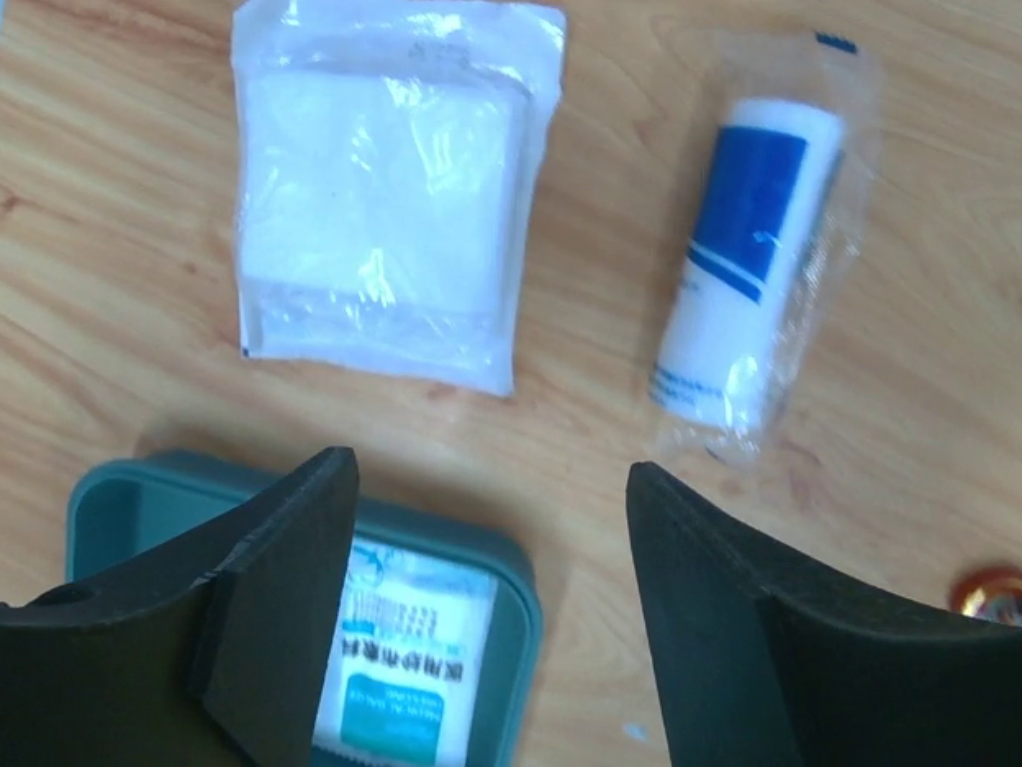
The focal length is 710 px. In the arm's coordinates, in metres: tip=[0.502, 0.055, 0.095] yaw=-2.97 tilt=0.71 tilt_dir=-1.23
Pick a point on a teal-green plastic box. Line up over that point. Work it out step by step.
Teal-green plastic box: pixel (135, 508)
Where the gripper would land: (527, 400)
Error right in the picture ≈ -0.140 m
Error up in the picture ≈ -0.047 m
Picture right, in the arm's axes = (cos(yaw), sin(yaw)) = (cos(-2.97), sin(-2.97)) = (-0.985, -0.171)
Picture up, in the arm's axes = (-sin(yaw), cos(yaw)) = (0.171, -0.985)
Move = error right × picture right + error up × picture up = -0.140 × (-0.985, -0.171) + (-0.047) × (0.171, -0.985) = (0.130, 0.070) m
New position = tip + move = (0.502, 0.055) + (0.130, 0.070) = (0.632, 0.125) m
Distance to move = √(0.130² + 0.070²) = 0.148 m
Lined up before the move (within 0.02 m)? 0.148 ≥ 0.02, so no
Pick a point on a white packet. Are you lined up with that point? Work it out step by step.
White packet: pixel (400, 90)
Where the gripper would land: (527, 400)
Error right in the picture ≈ -0.036 m
Error up in the picture ≈ 0.090 m
Picture right, in the arm's axes = (cos(yaw), sin(yaw)) = (cos(-2.97), sin(-2.97)) = (-0.985, -0.171)
Picture up, in the arm's axes = (-sin(yaw), cos(yaw)) = (0.171, -0.985)
Move = error right × picture right + error up × picture up = -0.036 × (-0.985, -0.171) + 0.090 × (0.171, -0.985) = (0.051, -0.082) m
New position = tip + move = (0.502, 0.055) + (0.051, -0.082) = (0.553, -0.027) m
Distance to move = √(0.051² + (-0.082)²) = 0.097 m
Lined up (within 0.02 m)? 0.097 ≥ 0.02, so no
